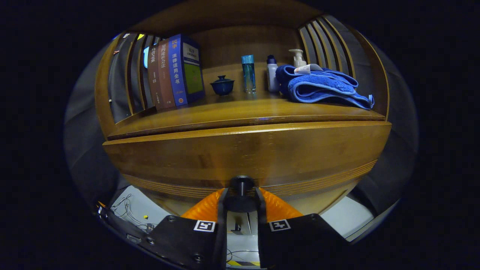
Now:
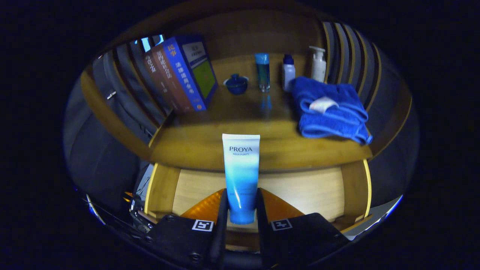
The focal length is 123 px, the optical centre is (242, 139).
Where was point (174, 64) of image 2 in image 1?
[171, 55]
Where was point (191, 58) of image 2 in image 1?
[186, 55]
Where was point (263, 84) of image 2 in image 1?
[249, 87]
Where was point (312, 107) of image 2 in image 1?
[297, 70]
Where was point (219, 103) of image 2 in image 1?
[202, 99]
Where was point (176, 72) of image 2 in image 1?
[170, 62]
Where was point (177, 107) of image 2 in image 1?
[159, 101]
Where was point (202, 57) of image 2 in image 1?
[195, 61]
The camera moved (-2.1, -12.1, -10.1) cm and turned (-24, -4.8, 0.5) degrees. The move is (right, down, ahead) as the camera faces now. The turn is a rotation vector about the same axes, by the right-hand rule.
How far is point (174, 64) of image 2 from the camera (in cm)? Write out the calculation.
Match in image 1: (171, 55)
Lens distortion: too large to triangulate
Depth ≈ 19.7 cm
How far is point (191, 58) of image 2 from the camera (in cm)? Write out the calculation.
Match in image 1: (186, 55)
Lens distortion: too large to triangulate
Depth ≈ 22.0 cm
